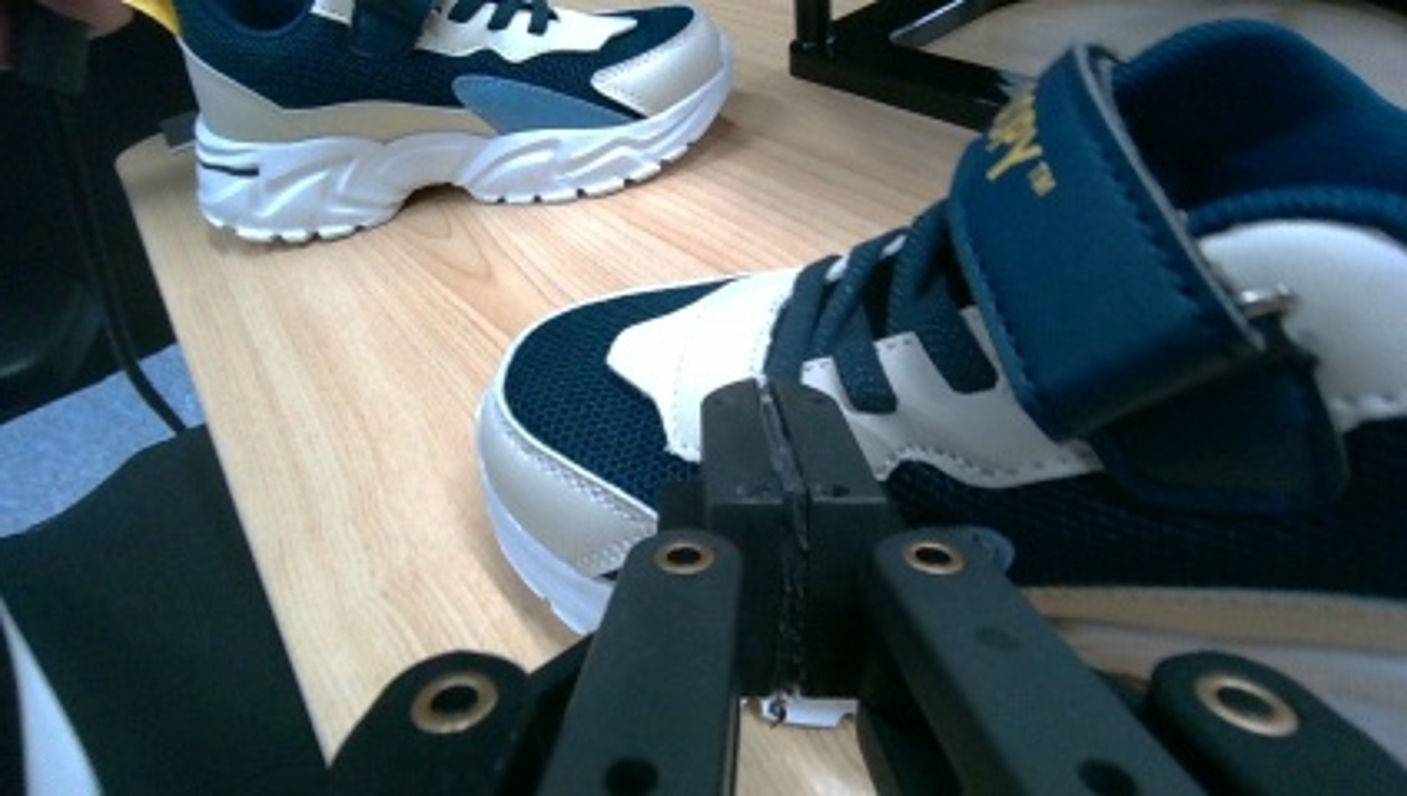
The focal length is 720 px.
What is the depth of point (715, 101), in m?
0.286
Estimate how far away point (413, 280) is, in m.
0.263
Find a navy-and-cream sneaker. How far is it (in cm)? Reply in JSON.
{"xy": [519, 101], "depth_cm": 26.6}
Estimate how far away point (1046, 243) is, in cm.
10.0
